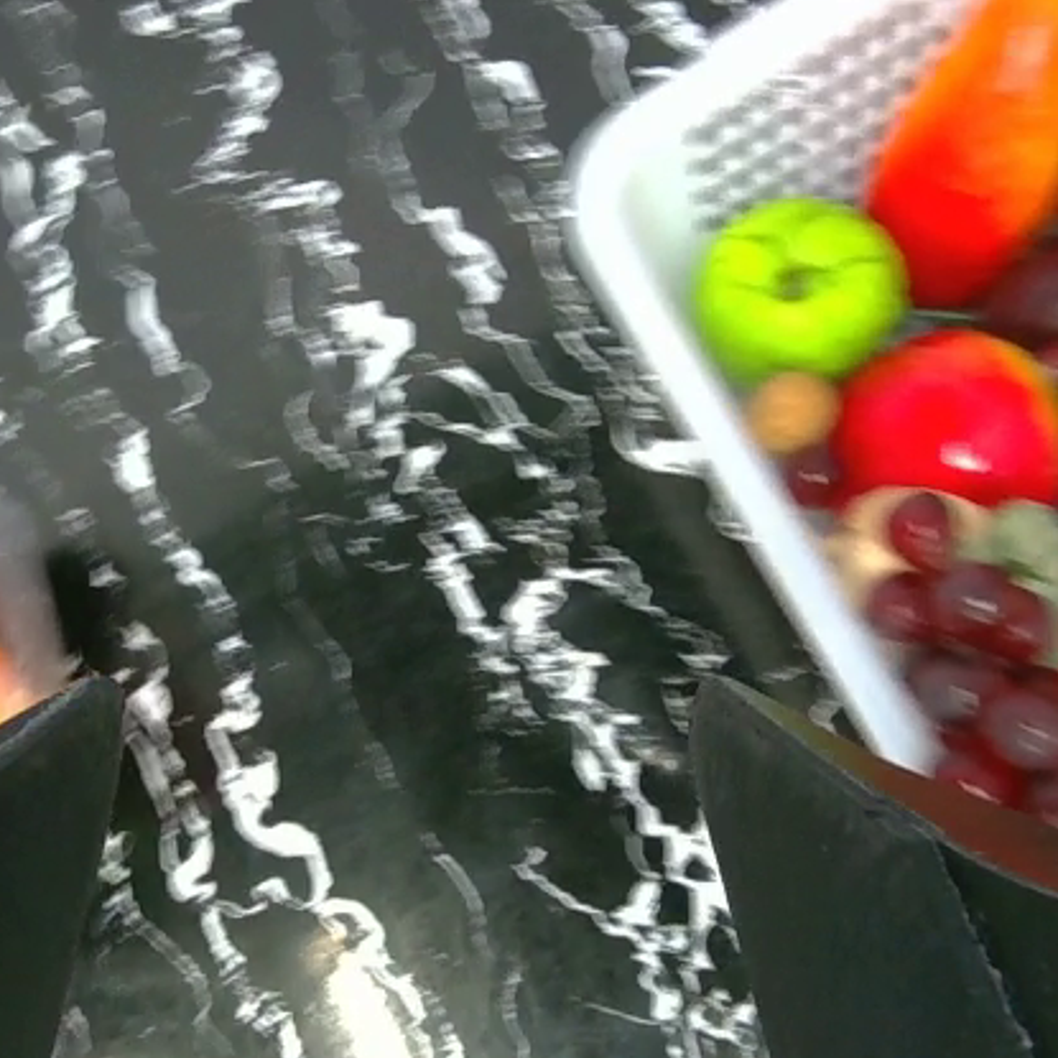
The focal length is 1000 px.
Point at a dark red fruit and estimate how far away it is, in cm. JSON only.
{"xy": [896, 610], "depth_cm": 26.0}
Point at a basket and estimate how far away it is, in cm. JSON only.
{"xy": [781, 113], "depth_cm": 32.4}
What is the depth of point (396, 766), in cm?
40.6
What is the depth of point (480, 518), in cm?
41.4
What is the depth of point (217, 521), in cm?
44.5
